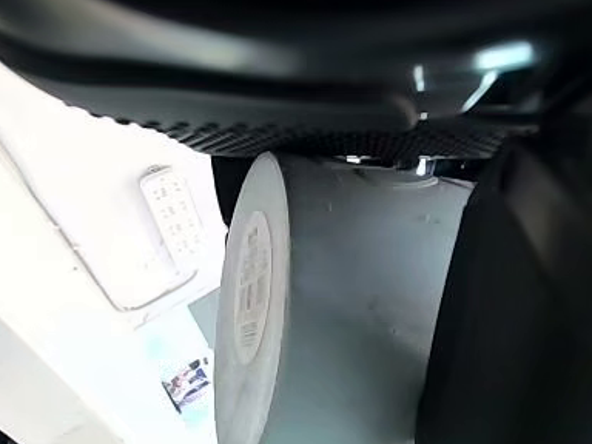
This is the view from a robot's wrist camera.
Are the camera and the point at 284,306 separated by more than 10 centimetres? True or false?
False
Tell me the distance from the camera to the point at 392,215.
7.4 centimetres
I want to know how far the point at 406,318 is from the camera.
6.7 centimetres
